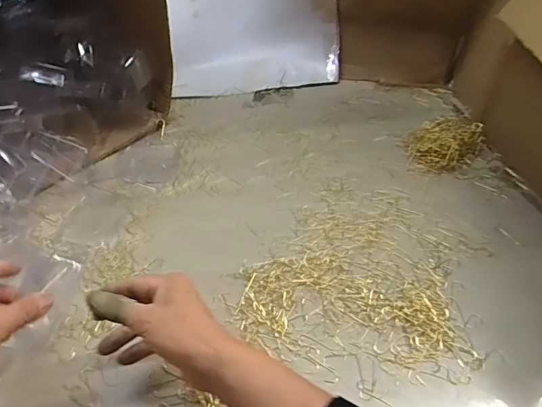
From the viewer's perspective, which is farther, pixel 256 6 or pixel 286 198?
pixel 256 6

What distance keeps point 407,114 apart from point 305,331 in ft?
1.636

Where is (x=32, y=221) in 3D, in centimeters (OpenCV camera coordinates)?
(-31.3, 2.3, 57.8)

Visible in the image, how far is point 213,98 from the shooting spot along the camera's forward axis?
83.7 centimetres

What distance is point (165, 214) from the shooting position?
0.594 m

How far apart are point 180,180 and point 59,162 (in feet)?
0.550

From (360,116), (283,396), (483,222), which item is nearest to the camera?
(283,396)

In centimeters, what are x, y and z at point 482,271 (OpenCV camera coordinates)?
(25.9, 8.3, 54.1)

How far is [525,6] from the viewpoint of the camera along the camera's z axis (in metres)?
0.582

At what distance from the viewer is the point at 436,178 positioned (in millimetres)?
665

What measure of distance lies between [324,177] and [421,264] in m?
0.196

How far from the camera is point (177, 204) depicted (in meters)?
0.609

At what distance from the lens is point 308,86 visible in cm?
86.9

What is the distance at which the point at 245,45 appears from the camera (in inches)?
34.39

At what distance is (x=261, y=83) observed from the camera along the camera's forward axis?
2.843 ft

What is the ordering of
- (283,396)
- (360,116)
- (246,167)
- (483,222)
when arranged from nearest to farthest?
(283,396), (483,222), (246,167), (360,116)

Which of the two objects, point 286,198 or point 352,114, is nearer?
point 286,198

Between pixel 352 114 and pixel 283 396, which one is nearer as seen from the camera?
pixel 283 396

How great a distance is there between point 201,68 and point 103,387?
0.628 metres

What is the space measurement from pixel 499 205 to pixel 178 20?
0.664 meters

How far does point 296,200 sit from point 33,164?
0.362 metres

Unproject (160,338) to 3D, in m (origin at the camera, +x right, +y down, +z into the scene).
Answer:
(-0.083, 0.101, 0.330)

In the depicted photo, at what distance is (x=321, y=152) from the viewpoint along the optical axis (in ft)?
2.329
